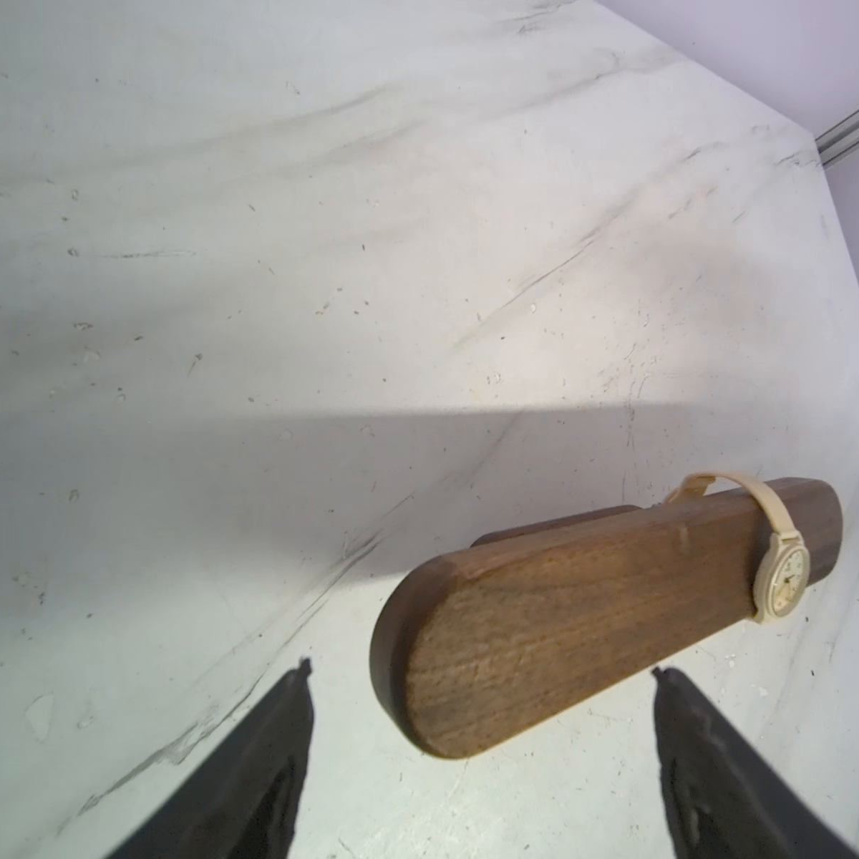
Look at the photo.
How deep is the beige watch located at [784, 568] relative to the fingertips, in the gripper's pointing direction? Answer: around 93 mm
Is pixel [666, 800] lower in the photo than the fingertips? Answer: yes
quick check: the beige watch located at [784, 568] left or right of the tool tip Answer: right
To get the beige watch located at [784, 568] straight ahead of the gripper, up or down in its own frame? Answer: down
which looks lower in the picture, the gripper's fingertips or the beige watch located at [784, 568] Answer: the gripper's fingertips
